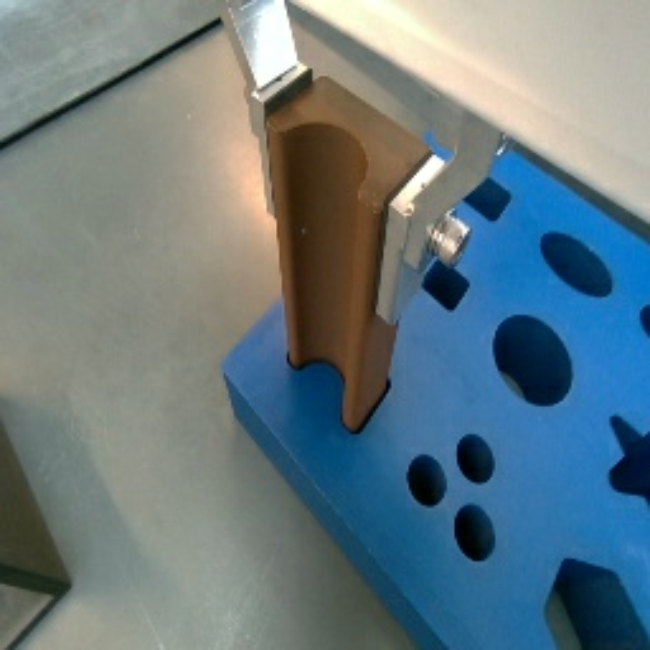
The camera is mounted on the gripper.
**Question:** What's the 3D distance the point at [171, 153] to the point at [252, 511]?
A) 0.09m
B) 0.17m
C) 0.24m
D) 0.12m
**Answer:** C)

**Question:** What's the 3D distance the point at [633, 229] to the point at [448, 547]?
A) 0.16m
B) 0.27m
**Answer:** B)

**Question:** What's the 3D distance the point at [643, 440] to the point at [125, 196]?
A) 0.56m
B) 0.36m
**Answer:** B)

**Question:** is the camera less than 0.46m away from the point at [171, 153]
A) Yes
B) No
**Answer:** A)

**Question:** Tell me how far into the scene the point at [448, 547] sits, measured from the camera.
A) 0.17m
B) 0.08m
**Answer:** A)

**Question:** Guess how far the point at [643, 440] is from the lens.
A) 0.36m
B) 0.19m
C) 0.10m
D) 0.66m
**Answer:** B)

**Question:** depth check: the point at [633, 229] beyond the point at [252, 511]?
A) No
B) Yes
**Answer:** B)

